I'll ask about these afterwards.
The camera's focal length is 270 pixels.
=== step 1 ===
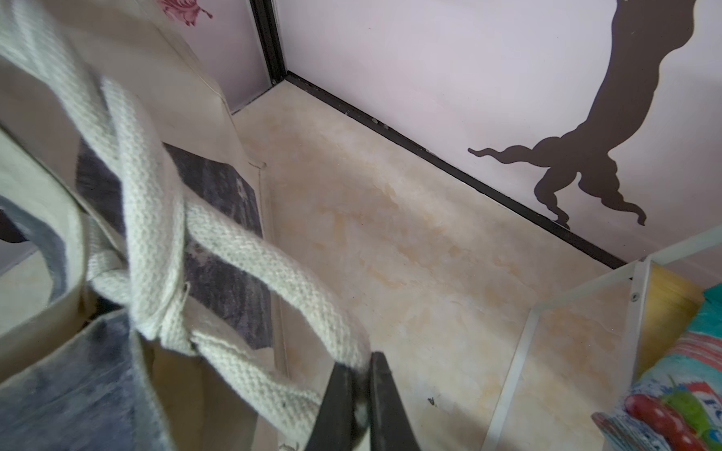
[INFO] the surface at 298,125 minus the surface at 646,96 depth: 22.2 cm.
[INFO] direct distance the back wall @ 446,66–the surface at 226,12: 40.6 cm.
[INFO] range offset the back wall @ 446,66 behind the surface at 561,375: 6.7 cm.
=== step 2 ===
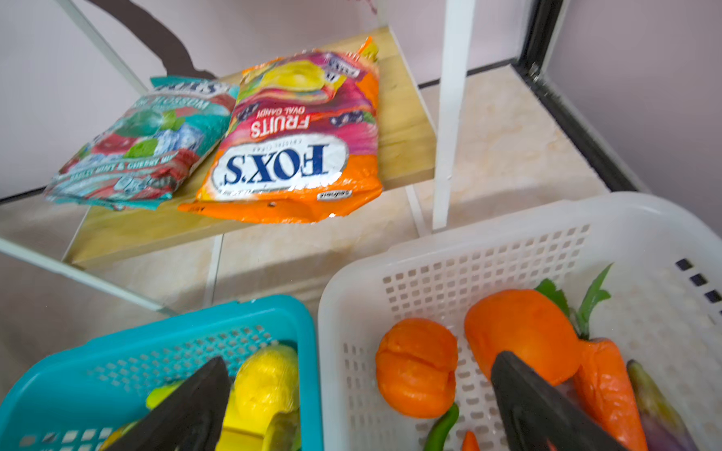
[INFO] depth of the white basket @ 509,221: 20.3 cm.
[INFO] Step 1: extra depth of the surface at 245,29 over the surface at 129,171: 44.5 cm.
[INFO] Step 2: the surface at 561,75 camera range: 44.8 cm.
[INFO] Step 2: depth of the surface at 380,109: 21.4 cm.
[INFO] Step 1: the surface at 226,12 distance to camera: 48.0 cm.
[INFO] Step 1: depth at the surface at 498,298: 37.2 cm.
